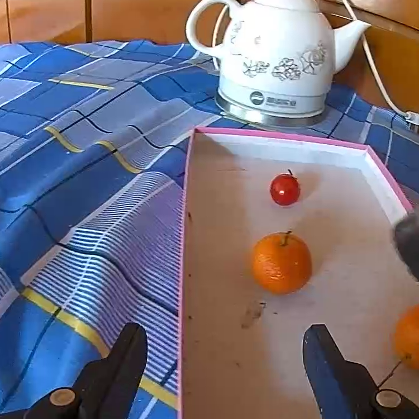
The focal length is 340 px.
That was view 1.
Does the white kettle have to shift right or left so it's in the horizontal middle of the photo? left
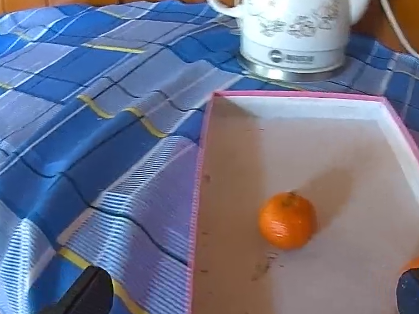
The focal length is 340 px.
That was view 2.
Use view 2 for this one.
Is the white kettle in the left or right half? right
